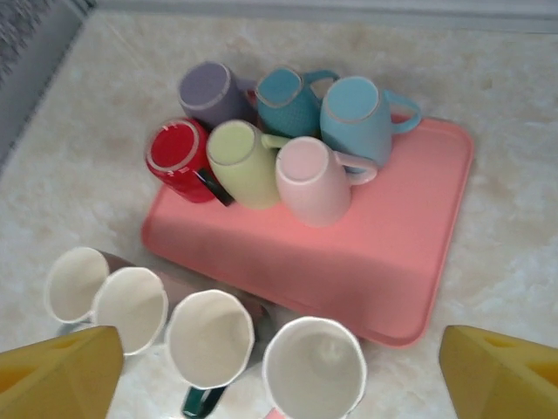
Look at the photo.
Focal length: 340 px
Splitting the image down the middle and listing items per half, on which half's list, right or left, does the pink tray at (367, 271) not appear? left
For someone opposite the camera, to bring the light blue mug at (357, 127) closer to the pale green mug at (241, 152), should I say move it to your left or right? right
